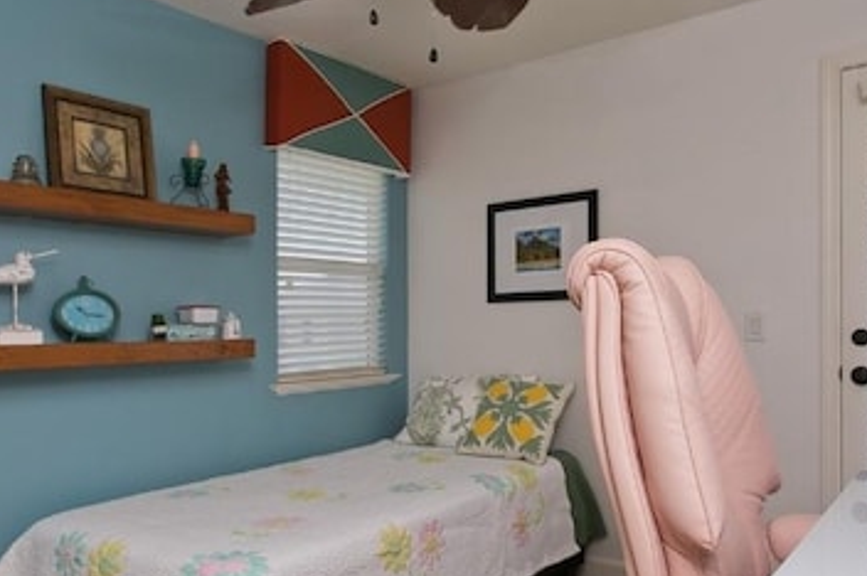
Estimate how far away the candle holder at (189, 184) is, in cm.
293.0
